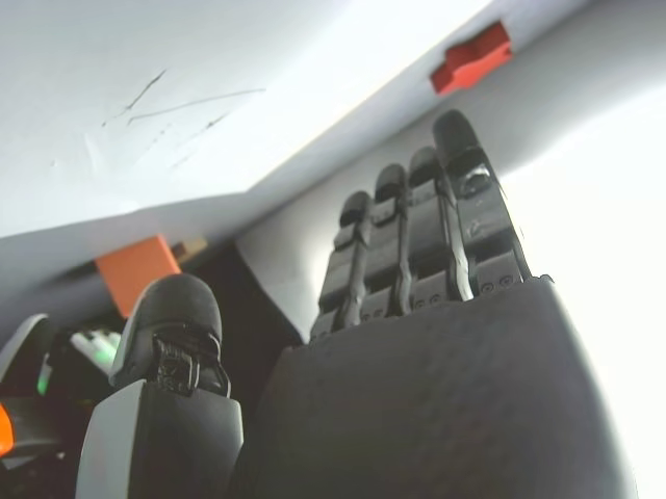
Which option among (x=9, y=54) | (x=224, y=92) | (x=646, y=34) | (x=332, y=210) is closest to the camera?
(x=9, y=54)

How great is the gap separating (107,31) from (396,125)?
30.4 cm

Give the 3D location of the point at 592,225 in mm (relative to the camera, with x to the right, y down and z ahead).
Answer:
(237, -40, 342)

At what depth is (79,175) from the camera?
0.165 m

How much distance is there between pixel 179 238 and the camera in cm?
40.8

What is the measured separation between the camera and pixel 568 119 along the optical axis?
310 mm

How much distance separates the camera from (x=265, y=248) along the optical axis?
0.556 metres

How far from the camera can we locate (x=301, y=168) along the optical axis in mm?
354

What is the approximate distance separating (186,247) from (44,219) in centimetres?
24.9

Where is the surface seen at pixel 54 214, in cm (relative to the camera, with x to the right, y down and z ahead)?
(-16.8, -2.8, 18.8)

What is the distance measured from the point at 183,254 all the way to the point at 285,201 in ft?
0.487

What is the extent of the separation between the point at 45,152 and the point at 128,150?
34 millimetres

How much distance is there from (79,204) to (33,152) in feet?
0.220

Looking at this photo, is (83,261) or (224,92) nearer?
(224,92)

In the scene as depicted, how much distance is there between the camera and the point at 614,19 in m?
0.270

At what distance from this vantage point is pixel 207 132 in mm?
185

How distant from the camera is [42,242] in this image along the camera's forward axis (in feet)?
0.774

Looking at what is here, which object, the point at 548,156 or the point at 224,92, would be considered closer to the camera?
the point at 224,92

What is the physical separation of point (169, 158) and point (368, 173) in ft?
0.897

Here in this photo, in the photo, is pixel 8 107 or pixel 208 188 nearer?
pixel 8 107

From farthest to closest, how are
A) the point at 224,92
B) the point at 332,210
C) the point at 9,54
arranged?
the point at 332,210, the point at 224,92, the point at 9,54

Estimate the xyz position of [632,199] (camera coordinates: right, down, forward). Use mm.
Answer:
(255, -61, 313)

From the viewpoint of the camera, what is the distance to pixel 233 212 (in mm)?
402
